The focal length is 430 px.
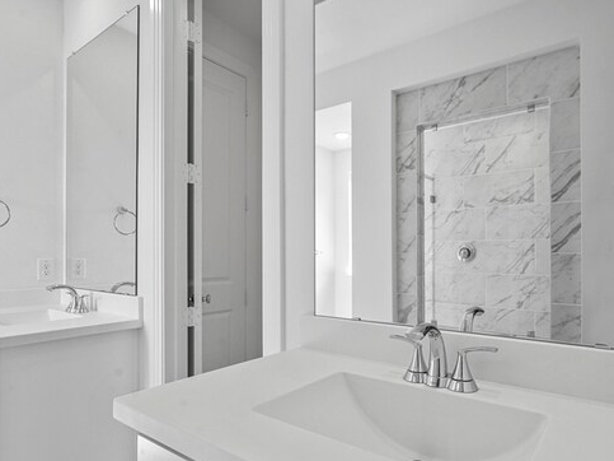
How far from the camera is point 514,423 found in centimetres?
71

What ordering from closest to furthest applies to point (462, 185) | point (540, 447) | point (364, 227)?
point (540, 447) → point (462, 185) → point (364, 227)

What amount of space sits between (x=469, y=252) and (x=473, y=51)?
1.52 ft

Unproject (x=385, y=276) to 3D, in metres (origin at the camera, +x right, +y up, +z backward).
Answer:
(0.21, -0.12, -1.11)

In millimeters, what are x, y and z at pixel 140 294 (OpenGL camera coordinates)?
(-711, -278, -1867)

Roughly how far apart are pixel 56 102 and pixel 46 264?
0.92 meters

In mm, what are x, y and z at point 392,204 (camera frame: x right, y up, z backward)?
(224, 67, -1108)

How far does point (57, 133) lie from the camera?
8.41 ft

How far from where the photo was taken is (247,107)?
8.76ft

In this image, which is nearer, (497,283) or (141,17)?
(497,283)

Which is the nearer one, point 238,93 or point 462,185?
point 462,185

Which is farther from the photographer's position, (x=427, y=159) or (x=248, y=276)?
(x=248, y=276)

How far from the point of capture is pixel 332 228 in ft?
3.93

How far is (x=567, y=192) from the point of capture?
2.78 ft

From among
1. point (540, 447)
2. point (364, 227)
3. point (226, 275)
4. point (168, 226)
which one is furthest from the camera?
point (226, 275)

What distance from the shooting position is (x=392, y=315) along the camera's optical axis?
1074 millimetres

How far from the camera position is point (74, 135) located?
2.46 m

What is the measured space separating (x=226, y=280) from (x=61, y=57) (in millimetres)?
1604

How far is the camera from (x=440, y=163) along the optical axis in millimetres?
1021

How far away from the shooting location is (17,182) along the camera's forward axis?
2409 mm

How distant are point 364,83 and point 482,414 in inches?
33.9

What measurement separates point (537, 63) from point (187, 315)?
1534mm

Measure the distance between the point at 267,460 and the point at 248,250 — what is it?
6.96 feet
